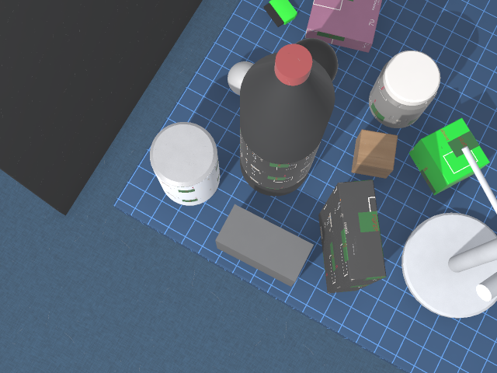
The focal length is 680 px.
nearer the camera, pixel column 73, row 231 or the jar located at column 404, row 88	the jar located at column 404, row 88
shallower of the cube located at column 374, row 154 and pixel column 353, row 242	pixel column 353, row 242
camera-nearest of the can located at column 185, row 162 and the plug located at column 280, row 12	the can
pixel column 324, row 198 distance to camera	83.9 cm
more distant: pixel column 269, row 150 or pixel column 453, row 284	pixel column 453, row 284
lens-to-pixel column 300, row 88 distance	56.8 cm
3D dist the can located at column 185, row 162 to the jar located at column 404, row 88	26.4 cm
